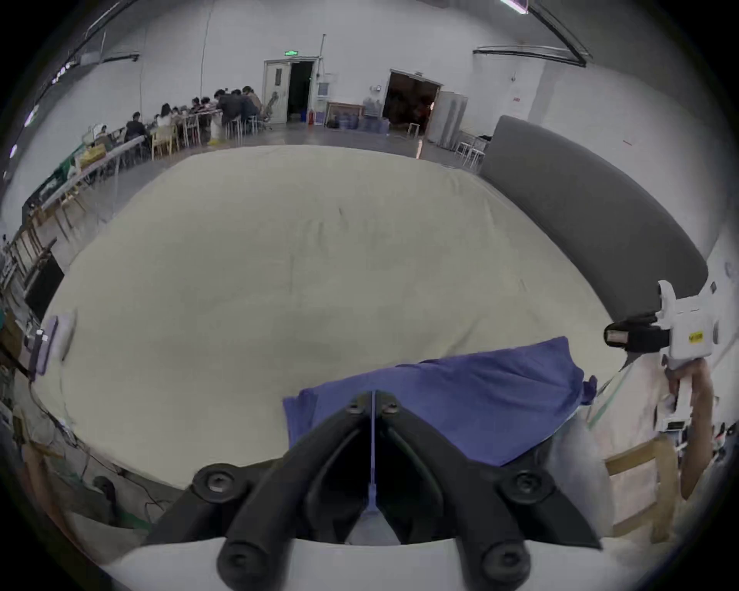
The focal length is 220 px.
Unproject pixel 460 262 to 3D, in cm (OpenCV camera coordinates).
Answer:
(21.9, -8.2, 50.1)

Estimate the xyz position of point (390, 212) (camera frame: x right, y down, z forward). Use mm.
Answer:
(59, -239, 597)

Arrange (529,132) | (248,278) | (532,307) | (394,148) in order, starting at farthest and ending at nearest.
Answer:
(394,148), (529,132), (532,307), (248,278)

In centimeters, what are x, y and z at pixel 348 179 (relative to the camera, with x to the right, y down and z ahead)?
(-7.7, -42.7, 72.8)

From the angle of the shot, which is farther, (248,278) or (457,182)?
(457,182)

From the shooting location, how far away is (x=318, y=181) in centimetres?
67.6

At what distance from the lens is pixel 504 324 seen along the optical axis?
392mm

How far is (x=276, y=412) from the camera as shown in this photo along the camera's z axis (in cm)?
22.9

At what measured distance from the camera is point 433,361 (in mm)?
306

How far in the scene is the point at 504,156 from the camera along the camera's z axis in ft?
3.396

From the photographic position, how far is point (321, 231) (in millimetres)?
480

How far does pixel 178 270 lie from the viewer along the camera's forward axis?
0.333 meters

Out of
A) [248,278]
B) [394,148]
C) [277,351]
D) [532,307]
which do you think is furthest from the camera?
[394,148]

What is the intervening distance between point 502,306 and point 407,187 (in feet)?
1.927

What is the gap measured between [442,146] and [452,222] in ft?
21.589

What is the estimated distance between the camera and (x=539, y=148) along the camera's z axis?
76.8 centimetres

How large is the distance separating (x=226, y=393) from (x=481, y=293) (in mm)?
496

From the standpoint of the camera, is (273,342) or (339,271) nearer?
(273,342)

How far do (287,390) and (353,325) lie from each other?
0.452 feet

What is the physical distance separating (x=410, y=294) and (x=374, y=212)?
11.75 inches

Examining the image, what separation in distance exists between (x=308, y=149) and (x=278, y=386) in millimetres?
1182

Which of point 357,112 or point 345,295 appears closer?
point 345,295

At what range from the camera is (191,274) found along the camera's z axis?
335 mm
